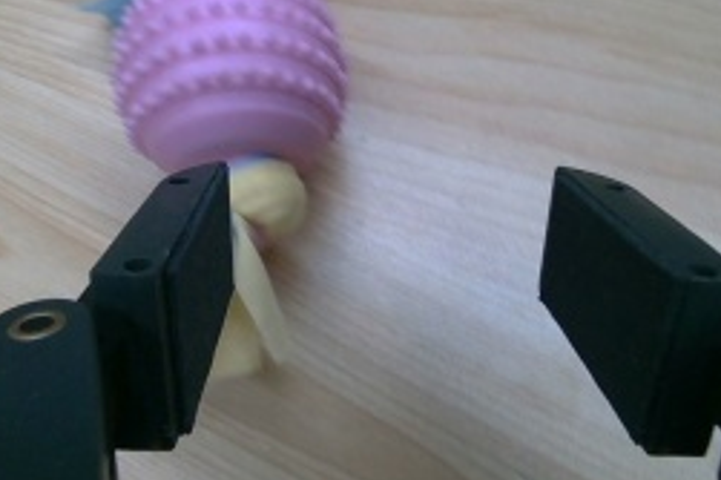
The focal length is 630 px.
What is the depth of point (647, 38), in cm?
19.5
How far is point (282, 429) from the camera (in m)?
0.146
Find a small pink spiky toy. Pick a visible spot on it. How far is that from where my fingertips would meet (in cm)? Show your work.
Where the fingertips would meet: pixel (387, 225), depth ~ 11.2 cm
Small pink spiky toy: pixel (231, 67), depth ~ 12.9 cm
Forward = object depth - fingertip depth = 12.9 - 11.2 = 1.7 cm
Right of the fingertips ~ -3.1 cm
Down from the fingertips ~ -3.2 cm
Straight-line distance = sqrt(forward**2 + right**2 + down**2) = sqrt(1.7**2 + (-3.1)**2 + (-3.2)**2) = 4.8 cm
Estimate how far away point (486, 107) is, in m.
0.185
